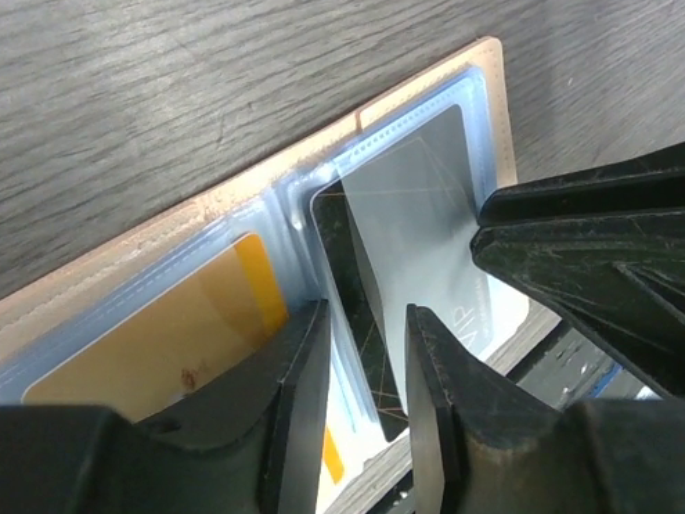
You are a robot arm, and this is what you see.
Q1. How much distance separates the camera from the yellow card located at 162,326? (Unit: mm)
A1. 124 mm.

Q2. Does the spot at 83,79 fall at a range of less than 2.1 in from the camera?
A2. No.

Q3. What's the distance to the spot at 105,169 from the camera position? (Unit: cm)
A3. 11 cm.

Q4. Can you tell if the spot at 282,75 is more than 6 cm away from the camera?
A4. Yes.

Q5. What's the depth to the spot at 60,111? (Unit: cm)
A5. 10 cm.

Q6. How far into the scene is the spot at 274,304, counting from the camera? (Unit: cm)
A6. 14 cm.

